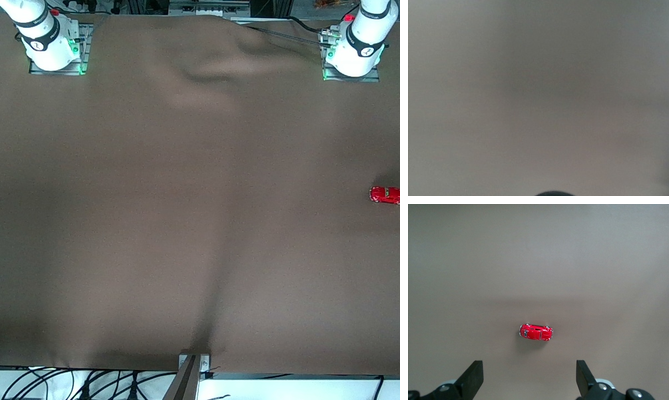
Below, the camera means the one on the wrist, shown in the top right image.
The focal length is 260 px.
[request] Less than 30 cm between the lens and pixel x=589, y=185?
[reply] no
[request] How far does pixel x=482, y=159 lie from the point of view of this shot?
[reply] 61.0 cm
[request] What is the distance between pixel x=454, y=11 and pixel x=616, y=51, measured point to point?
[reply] 33.0 cm
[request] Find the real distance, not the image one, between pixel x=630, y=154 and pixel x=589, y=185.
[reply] 12.5 cm
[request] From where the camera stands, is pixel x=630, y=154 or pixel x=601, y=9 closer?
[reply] pixel x=601, y=9
